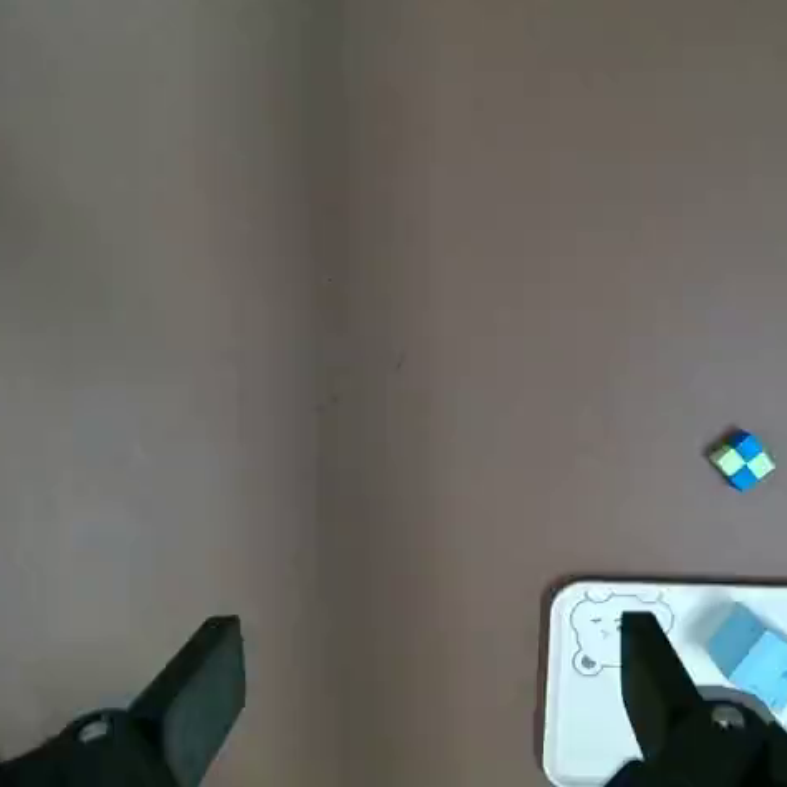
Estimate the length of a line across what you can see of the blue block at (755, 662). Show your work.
Physical span ≈ 6.4 cm
Endpoints: (737, 688), (778, 631)
Span in pixels = √((778 − 737)² + (688 − 631)²) = 70 px
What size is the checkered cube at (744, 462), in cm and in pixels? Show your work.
Physical span ≈ 4.8 cm
Endpoints: (725, 440), (760, 479)
Span in pixels = √((760 − 725)² + (479 − 440)²) = 52 px
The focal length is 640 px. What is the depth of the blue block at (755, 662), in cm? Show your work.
Distance from the camera = focal length × physical span / span in pixels = 640 × 6.4 / 70 = 58.5 cm
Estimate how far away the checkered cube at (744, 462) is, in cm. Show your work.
Distance from the camera = focal length × physical span / span in pixels = 640 × 4.8 / 52 = 59.1 cm
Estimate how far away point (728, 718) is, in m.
0.10
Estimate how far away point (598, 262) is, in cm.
59.6
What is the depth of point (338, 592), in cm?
62.9
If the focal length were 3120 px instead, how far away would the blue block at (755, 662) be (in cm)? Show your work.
Distance from the camera = focal length × physical span / span in pixels = 3120 × 6.4 / 70 = 285.3 cm
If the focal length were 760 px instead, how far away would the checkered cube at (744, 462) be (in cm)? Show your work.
Distance from the camera = focal length × physical span / span in pixels = 760 × 4.8 / 52 = 70.2 cm
